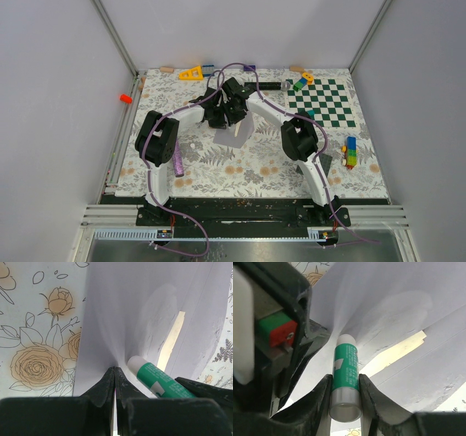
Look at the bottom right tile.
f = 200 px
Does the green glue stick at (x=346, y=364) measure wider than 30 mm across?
nope

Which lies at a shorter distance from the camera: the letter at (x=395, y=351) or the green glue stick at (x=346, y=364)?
the green glue stick

